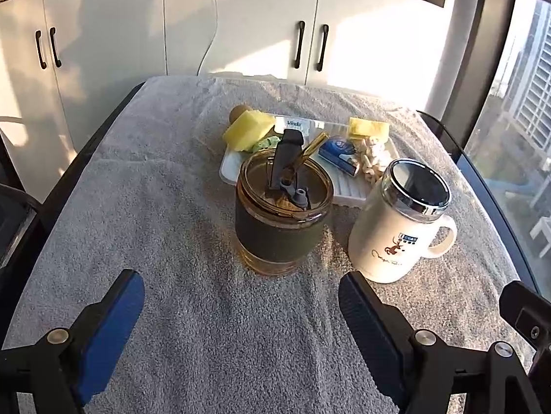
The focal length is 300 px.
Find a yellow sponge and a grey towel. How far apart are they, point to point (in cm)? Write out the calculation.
Yellow sponge: at (254, 124), depth ≈ 38.5 cm
Grey towel: at (243, 403), depth ≈ 21.3 cm
Difference in the image plane ≈ 26.9 cm
Depth difference = 38.5 - 21.3 = 17.2 cm
Straight-line distance = √(difference in the image plane² + depth difference²) = √(26.9² + 17.2²) = 31.9 cm
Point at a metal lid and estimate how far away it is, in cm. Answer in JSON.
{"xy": [412, 186], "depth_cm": 25.6}
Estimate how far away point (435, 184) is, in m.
0.257
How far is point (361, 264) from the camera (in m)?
0.310
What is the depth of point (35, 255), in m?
0.308
